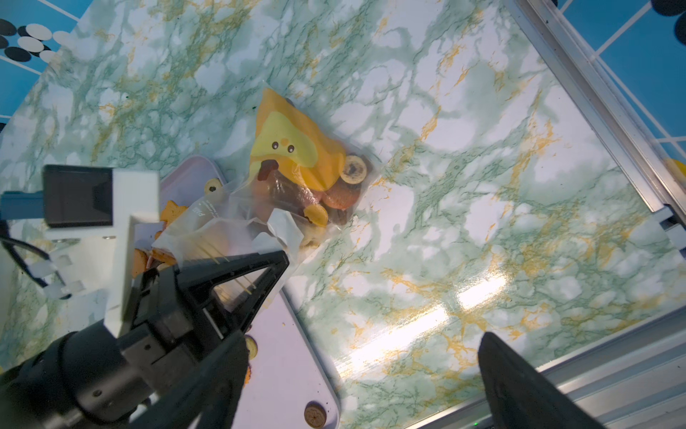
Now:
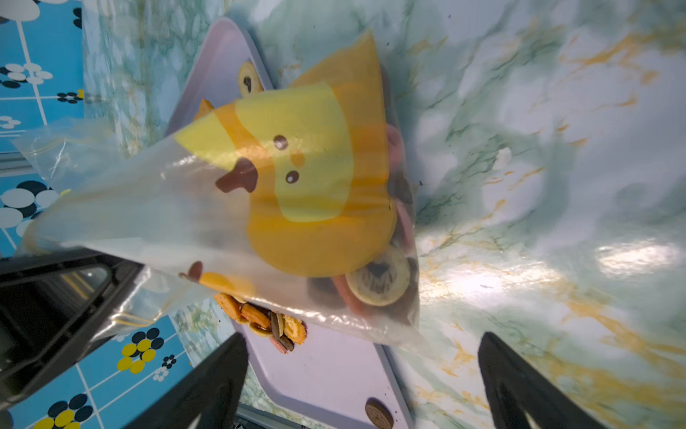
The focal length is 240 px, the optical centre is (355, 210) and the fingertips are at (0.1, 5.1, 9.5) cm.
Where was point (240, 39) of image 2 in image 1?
[208, 165]
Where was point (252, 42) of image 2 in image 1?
[218, 168]
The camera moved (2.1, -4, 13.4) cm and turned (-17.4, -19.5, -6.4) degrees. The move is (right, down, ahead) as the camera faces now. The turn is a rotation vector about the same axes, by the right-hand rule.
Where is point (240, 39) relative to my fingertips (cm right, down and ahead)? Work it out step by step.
Same point in image 1: (208, 165)
Lens distortion: small
Corrected for the turn = (208, 165) rotated by (17.4, 19.5, 6.4) degrees = (304, 82)
Shift in x = 304 - 240 = 64 px
Pixels from centre = 304 - 355 = -51 px
Depth = (focal length * move right - pixels from centre * move ahead) / shift = (240 * 2.1 - (-51) * 13.4) / 64 = (504 - (-683.4)) / 64 = 1187.4 / 64 = 18.6 cm
Right of the camera ~ -9.0 cm
Down from the camera ~ -12.4 cm
Offset = (right, down, depth) - fingertips = (-9.0, -12.4, 18.6) - (0.1, 5.1, 9.5) = (-9.1, -17.5, 9.1) cm
Between the fingers? no
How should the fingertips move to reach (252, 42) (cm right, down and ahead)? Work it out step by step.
Same point in image 1: (218, 168)
Lens distortion: small
Corrected for the turn = (218, 168) rotated by (17.4, 19.5, 6.4) degrees = (313, 85)
Shift in x = 313 - 252 = 61 px
Pixels from centre = 313 - 355 = -42 px
Depth = (focal length * move right - pixels from centre * move ahead) / shift = (240 * 2.1 - (-42) * 13.4) / 61 = (504 - (-562.8)) / 61 = 1066.8 / 61 = 17.5 cm
Right of the camera ~ -7.6 cm
Down from the camera ~ -11.5 cm
Offset = (right, down, depth) - fingertips = (-7.6, -11.5, 17.5) - (0.1, 5.1, 9.5) = (-7.7, -16.6, 8.0) cm
Between the fingers? no
